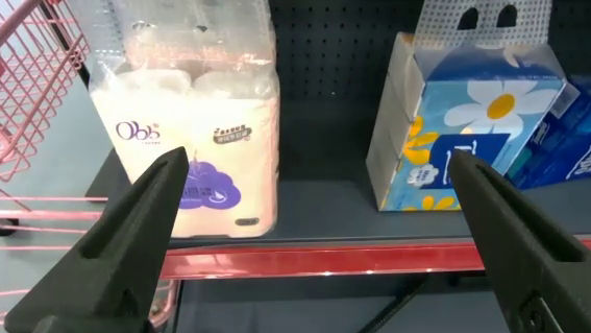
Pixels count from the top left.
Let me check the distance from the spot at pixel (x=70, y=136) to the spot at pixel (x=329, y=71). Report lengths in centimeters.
109.1 centimeters.
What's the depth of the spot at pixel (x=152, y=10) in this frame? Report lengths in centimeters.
27.0 centimeters.
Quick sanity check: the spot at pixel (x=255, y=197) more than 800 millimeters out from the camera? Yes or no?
No.
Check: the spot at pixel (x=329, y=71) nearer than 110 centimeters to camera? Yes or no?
Yes.
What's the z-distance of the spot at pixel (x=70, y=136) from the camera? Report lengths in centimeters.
120.8 centimeters.
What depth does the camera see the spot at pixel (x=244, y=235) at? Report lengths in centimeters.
38.3 centimeters.
